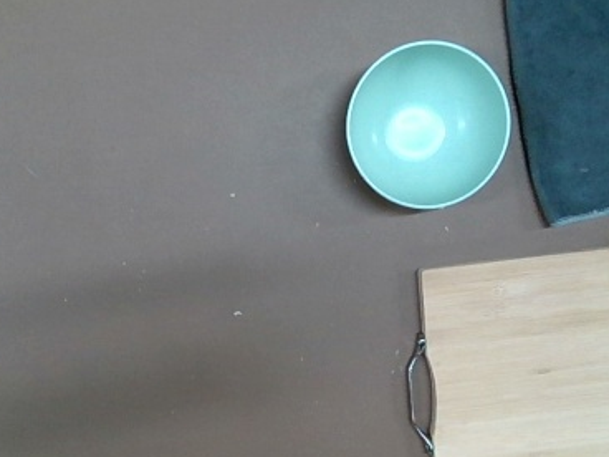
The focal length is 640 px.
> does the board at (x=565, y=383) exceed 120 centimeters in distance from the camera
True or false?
false
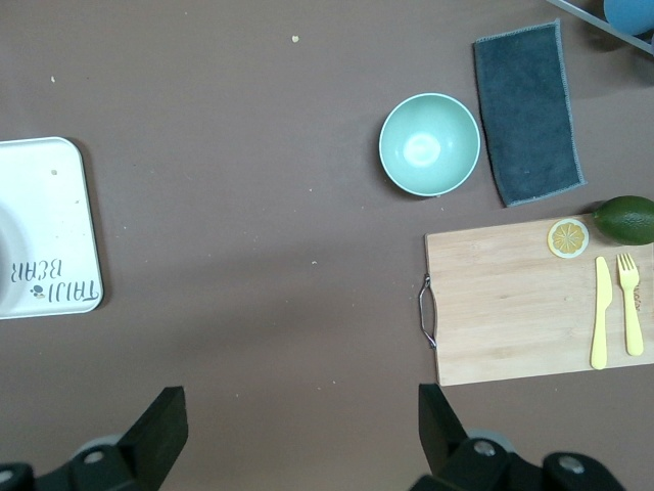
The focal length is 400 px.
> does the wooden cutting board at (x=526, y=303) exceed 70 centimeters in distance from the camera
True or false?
false
